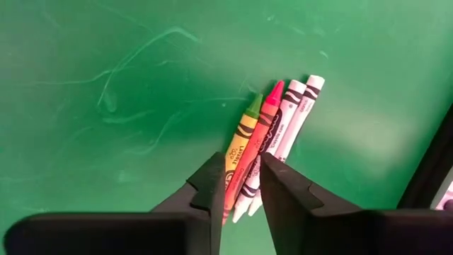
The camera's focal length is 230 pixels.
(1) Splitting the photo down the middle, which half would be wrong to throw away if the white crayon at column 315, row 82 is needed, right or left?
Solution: right
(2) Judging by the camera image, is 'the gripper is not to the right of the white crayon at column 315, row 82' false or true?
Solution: true
